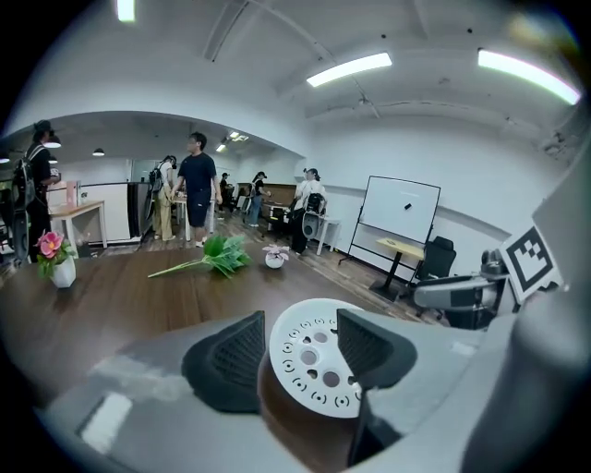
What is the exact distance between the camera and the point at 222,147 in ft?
14.543

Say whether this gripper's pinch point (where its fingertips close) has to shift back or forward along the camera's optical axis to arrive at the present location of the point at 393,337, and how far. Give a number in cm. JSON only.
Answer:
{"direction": "back", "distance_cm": 5.8}

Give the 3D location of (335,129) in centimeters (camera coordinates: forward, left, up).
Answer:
(266.8, -80.9, 258.7)

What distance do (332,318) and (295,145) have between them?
3.551 meters

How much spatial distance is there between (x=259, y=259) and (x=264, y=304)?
0.230m

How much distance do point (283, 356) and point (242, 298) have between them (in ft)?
0.541

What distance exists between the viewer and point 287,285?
0.393m

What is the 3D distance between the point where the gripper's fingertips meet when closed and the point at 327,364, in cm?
17.3

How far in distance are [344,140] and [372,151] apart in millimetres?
724

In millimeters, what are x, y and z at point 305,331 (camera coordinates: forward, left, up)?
(243, -9, -174)

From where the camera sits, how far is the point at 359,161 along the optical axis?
2.431m

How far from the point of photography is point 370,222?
2.315m

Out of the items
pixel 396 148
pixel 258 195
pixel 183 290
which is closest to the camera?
pixel 183 290

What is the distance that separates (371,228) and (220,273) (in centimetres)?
261.1

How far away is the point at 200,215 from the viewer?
1584 mm

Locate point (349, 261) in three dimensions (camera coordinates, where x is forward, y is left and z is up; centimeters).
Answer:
(272.7, -99.1, -41.6)

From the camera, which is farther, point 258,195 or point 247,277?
point 258,195

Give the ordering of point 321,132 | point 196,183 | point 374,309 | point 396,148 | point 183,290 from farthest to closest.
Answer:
point 321,132 > point 396,148 > point 196,183 > point 374,309 > point 183,290

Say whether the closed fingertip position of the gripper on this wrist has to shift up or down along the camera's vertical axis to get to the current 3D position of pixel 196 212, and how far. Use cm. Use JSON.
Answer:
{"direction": "up", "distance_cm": 43.3}

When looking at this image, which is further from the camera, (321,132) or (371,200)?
(321,132)

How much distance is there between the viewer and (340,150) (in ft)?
8.794

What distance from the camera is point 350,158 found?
2560mm

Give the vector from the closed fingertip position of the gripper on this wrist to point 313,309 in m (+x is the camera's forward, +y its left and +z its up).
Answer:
(0.163, -0.019, -0.090)

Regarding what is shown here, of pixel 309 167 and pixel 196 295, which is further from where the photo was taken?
pixel 309 167

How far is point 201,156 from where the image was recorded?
1.370m

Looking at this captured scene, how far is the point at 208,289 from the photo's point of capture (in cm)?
29.7

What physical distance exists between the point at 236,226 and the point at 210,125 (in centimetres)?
245.6
